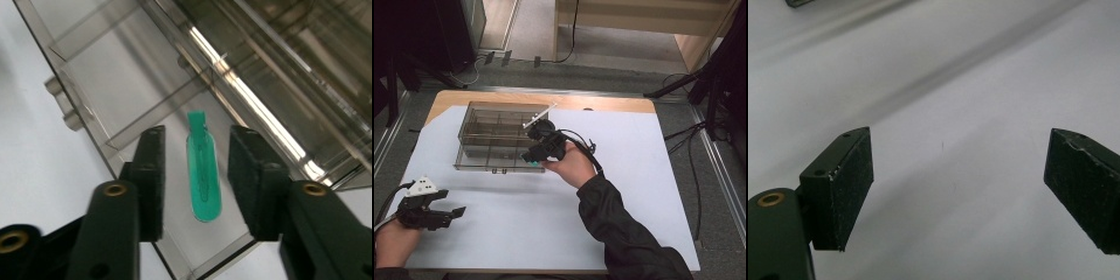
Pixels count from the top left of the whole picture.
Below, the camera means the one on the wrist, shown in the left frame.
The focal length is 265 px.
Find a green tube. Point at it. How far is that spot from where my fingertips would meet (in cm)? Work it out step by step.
Where the fingertips would meet: pixel (197, 149), depth ≈ 11.2 cm
Green tube: pixel (202, 173), depth ≈ 11.2 cm
Forward = object depth - fingertip depth = 11.2 - 11.2 = 0.0 cm
Right of the fingertips ≈ 0.2 cm
Down from the fingertips ≈ 1.0 cm
Total distance = sqrt(forward^2 + right^2 + down^2) = sqrt(0.0^2 + 0.2^2 + 1.0^2) = 1.0 cm
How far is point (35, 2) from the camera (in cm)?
28.8
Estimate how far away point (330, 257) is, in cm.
4.9
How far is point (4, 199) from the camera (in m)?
0.22
